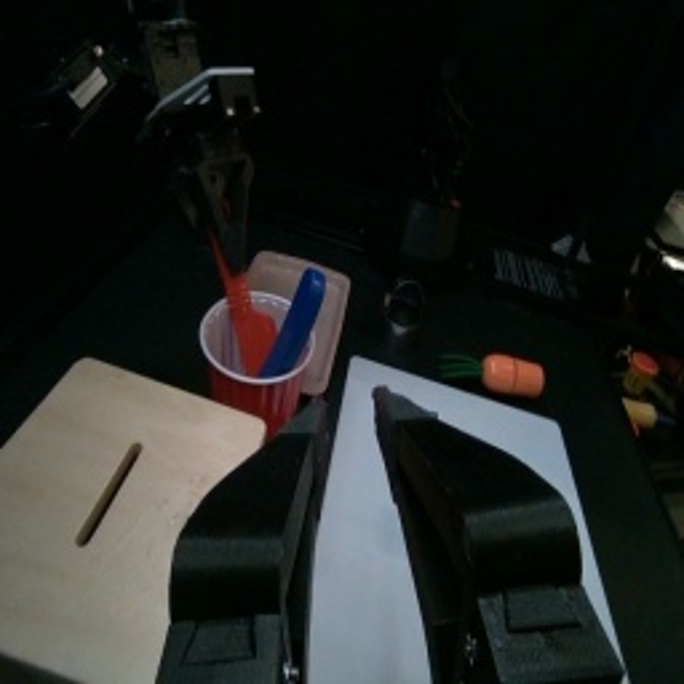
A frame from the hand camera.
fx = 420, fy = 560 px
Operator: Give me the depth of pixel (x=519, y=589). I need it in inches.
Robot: 2.8 in.
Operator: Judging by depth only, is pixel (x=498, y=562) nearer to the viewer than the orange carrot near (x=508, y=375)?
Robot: Yes.
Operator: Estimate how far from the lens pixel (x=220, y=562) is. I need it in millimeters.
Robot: 70 mm.
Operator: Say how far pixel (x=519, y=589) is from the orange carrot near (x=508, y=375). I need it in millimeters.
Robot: 479 mm.
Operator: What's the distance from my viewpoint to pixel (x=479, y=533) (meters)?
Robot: 0.072 m.
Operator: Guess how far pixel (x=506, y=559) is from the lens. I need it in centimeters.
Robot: 7.1 cm.
